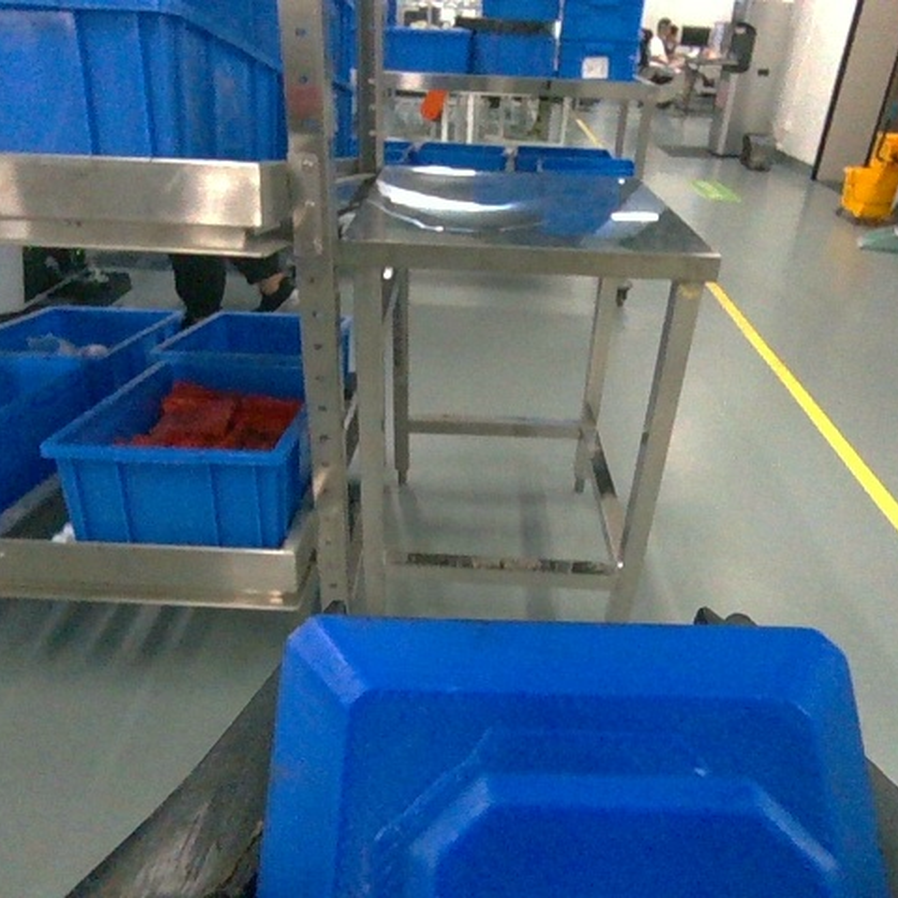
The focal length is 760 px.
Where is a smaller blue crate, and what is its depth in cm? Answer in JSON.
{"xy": [130, 494], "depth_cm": 113.1}
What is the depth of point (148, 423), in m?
1.42
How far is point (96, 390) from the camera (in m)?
1.53
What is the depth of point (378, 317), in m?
1.16
